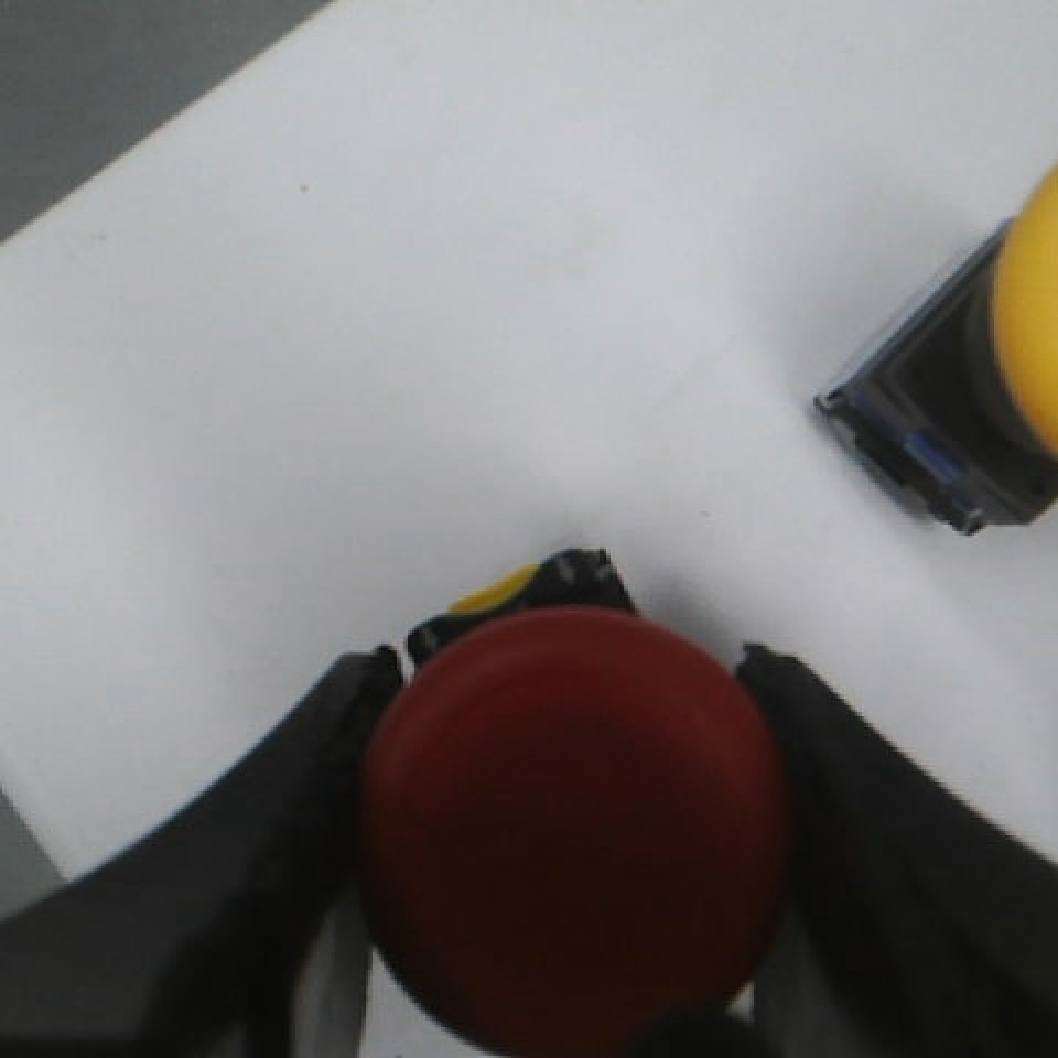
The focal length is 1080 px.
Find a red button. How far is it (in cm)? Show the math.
Pixel: (576, 816)
Endpoints: (362, 833), (787, 833)
Apparent size = 787 - 362 = 425 px
Physical size: about 3.9 cm
Distance = focal length * physical size / apparent size = 1080 * 3.9 / 425 = 9.9 cm
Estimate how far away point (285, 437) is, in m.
0.178
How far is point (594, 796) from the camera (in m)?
0.098
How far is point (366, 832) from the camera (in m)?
0.100
